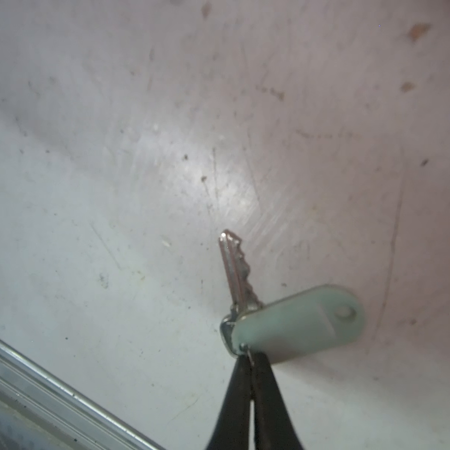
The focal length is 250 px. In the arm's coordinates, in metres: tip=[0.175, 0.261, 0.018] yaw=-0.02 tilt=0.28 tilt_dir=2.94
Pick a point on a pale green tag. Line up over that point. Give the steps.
Pale green tag: at (295, 323)
Going straight down, the gripper lands at: (251, 348)
Gap right in the image ≈ 0.017 m
Gap up in the image ≈ 0.018 m
Image right, in the arm's axes = (cos(yaw), sin(yaw)) = (cos(-0.02), sin(-0.02)) = (1.000, -0.020)
Image up, in the arm's axes = (-sin(yaw), cos(yaw)) = (0.020, 1.000)
Move = gap right × image right + gap up × image up = 0.017 × (1.000, -0.020) + 0.018 × (0.020, 1.000) = (0.017, 0.018) m
Goal = tip + move = (0.175, 0.261) + (0.017, 0.018) = (0.192, 0.279) m
Distance to move = √(0.017² + 0.018²) = 0.025 m
Lined up to begin with (within 0.02 m)? 0.025 ≥ 0.02, so no
